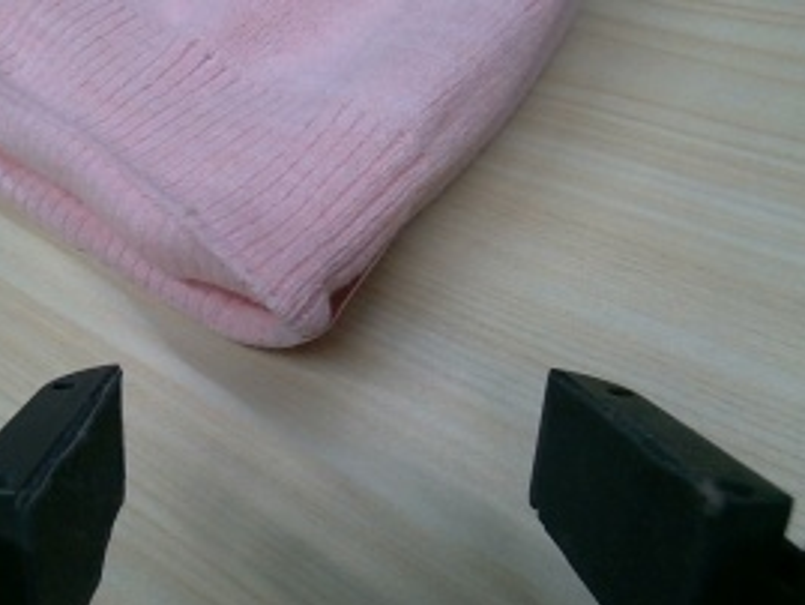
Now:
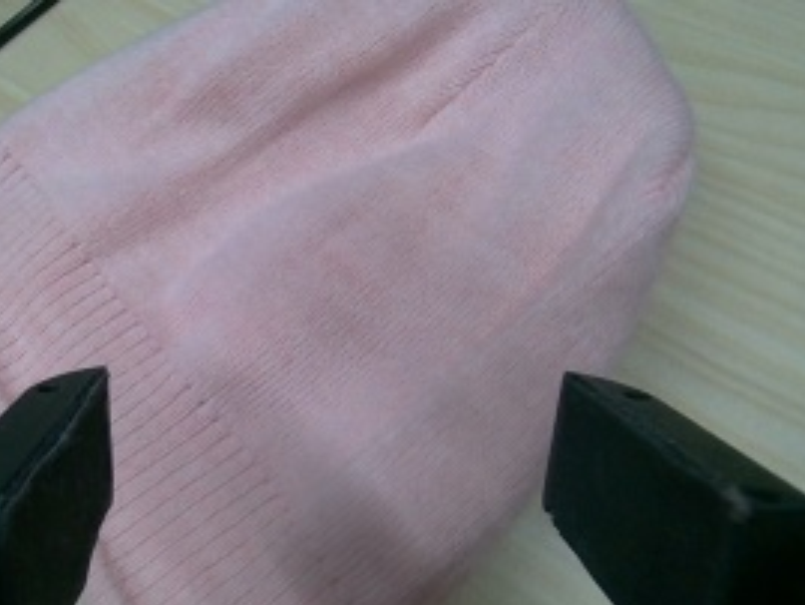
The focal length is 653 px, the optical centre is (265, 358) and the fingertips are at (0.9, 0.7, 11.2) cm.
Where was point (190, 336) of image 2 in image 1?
[188, 20]
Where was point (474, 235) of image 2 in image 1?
out of view
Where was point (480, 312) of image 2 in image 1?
out of view
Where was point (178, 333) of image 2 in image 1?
[176, 21]
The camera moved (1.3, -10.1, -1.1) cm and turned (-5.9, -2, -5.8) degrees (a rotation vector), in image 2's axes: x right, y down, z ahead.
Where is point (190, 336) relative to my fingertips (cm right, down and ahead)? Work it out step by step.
Same point in image 1: (188, 20)
Lens distortion: small
Without the rotation = (188, 20) rotated by (5.9, 2, 5.8) degrees = (247, -75)
Parallax in y = -75 - 336 = -411 px
Pixels from centre = -75 - 358 = -433 px
Depth = (focal length · move down - pixels from centre · move ahead) / parallax = (653 · (-10.1) - (-433) · (-1.1)) / (-411) = (-6595.3 - 476.3) / (-411) = -7071.6 / (-411) = 17.2 cm
Right of the camera = (x - centre x) · depth / focal length = (190 - 265) · 17.2 / 653 = -2.0 cm
Down from the camera = (y - centre y) · depth / focal length = (336 - 358) · 17.2 / 653 = -0.6 cm
Offset = (right, down, depth) - fingertips = (-2.0, -0.6, 17.2) - (0.9, 0.7, 11.2) = (-2.9, -1.3, 6.0) cm
Would closing now pinch that exact spot? no
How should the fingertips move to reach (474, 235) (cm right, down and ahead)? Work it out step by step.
Same point in image 1: out of view, so can't triangulate
Depth by eye ≈ 16.7 cm
Right of the camera = (x - centre x) · depth / focal length = (474 - 265) · 16.7 / 653 = 5.3 cm
Down from the camera = (y - centre y) · depth / focal length = (235 - 358) · 16.7 / 653 = -3.1 cm
Offset = (right, down, depth) - fingertips = (5.3, -3.1, 16.7) - (0.9, 0.7, 11.2) = (4.4, -3.8, 5.5) cm
Would closing now pinch that exact spot? no
